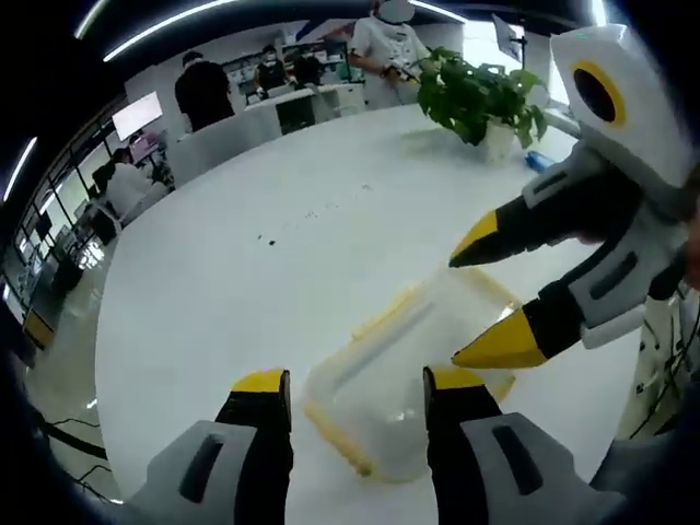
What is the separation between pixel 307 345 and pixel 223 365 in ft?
0.363

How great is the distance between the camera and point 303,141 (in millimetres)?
692

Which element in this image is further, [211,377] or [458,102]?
[458,102]

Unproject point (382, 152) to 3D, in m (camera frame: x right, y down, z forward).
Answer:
(0.065, -0.283, 0.551)

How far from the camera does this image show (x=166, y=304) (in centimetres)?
29.0

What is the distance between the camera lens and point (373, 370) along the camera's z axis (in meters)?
0.213

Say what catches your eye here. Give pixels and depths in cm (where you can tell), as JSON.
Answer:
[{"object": "potted green plant", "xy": [480, 93], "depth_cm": 35.1}, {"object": "white table", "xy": [252, 283], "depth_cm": 30.3}, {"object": "clear plastic food container", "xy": [386, 378]}]

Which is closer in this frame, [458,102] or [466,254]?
[466,254]

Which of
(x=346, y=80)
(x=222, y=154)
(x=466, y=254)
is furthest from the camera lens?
(x=346, y=80)

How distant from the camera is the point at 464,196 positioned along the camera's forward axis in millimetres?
395

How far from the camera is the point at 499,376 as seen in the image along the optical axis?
186 millimetres

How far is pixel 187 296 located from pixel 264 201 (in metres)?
0.248

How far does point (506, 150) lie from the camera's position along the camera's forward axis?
1.460 ft

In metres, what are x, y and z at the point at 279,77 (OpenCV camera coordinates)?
(-1.283, -3.059, 2.769)

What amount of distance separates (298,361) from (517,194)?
0.507 meters

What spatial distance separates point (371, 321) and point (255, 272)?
0.183 m

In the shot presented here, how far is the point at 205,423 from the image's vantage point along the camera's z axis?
0.049 meters

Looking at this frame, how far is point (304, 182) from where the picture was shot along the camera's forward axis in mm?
479
